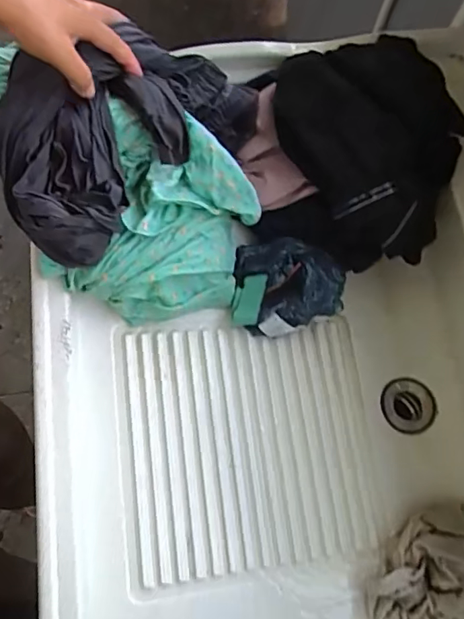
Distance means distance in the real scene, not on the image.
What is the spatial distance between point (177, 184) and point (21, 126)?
0.520 feet

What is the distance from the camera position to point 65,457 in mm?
479

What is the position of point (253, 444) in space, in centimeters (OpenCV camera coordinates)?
(2.4, 14.6, 53.9)

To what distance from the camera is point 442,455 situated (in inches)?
22.29

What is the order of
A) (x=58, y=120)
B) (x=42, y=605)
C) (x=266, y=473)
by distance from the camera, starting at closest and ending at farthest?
(x=42, y=605) → (x=58, y=120) → (x=266, y=473)

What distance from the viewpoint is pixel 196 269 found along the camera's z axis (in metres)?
0.51

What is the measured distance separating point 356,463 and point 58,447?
32.5 cm

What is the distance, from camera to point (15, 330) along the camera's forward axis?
128.0 centimetres

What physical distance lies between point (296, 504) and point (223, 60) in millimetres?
518

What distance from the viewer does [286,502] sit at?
0.52 m

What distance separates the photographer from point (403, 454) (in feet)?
1.88

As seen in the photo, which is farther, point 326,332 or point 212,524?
point 326,332

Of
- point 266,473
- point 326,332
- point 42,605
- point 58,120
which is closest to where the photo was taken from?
point 42,605

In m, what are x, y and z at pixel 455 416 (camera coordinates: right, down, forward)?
(0.255, 0.122, 0.579)

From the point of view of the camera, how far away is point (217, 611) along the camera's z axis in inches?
18.73

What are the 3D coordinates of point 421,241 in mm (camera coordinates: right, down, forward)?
(207, -74, 561)

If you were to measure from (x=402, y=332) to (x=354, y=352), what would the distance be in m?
0.06

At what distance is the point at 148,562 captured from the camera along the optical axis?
476 millimetres

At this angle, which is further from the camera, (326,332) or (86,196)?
(326,332)

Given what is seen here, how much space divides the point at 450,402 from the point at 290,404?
0.612ft

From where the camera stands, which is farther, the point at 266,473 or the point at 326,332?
the point at 326,332

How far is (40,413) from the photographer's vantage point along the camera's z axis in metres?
0.48

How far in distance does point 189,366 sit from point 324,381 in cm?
16.0
